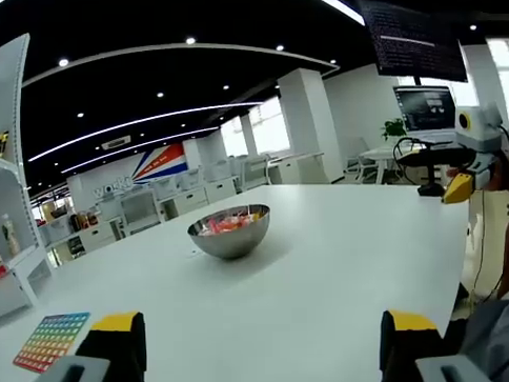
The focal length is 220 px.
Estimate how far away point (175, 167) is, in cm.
620.4
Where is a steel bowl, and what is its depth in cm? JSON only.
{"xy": [232, 244], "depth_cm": 45.2}
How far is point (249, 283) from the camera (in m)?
0.395
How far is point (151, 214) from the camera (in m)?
2.204
